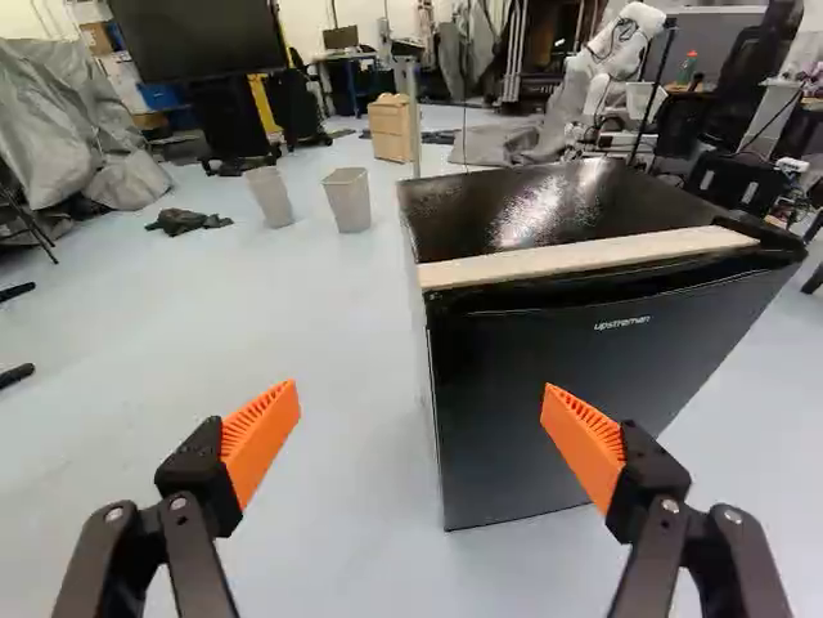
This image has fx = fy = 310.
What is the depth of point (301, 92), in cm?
415.9
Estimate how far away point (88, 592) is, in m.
0.075
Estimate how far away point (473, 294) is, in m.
0.341
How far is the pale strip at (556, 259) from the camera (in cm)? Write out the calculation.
Actual size ≈ 42.3 cm
Edge pixels: (418, 278), (746, 235)
Size in pixels = √((746 − 418)² + (278 − 235)²) = 331 px
Depth = focal length × actual size / size in pixels = 310 × 42.3 / 331 = 39.6 cm
